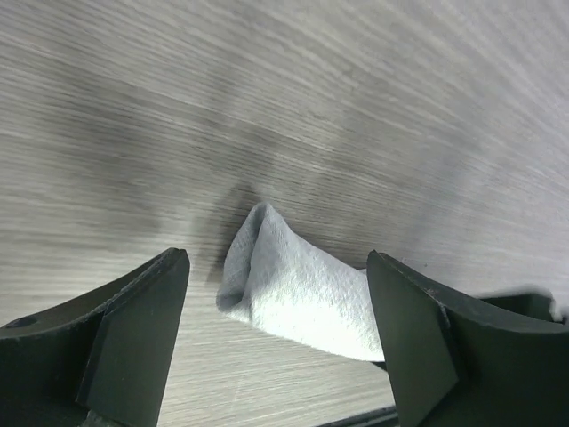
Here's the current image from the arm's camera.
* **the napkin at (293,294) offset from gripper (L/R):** Right by 7 mm
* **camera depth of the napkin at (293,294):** 171 mm
